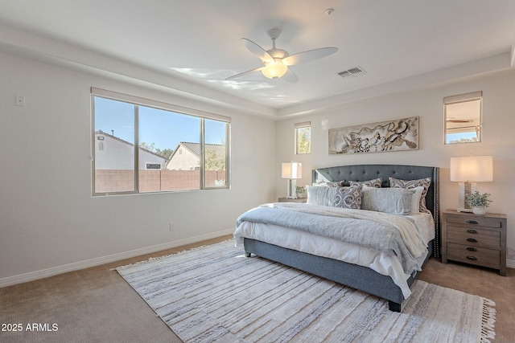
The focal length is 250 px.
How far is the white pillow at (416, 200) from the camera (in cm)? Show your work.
Edges: (414, 187), (417, 213)
Physical size ≈ 35.7 cm
Apparent size = sqrt((417 - 414)^2 + (213 - 187)^2) = 26 px
Distance from the camera = focal length * physical size / apparent size = 250 * 35.7 / 26 = 343.3 cm
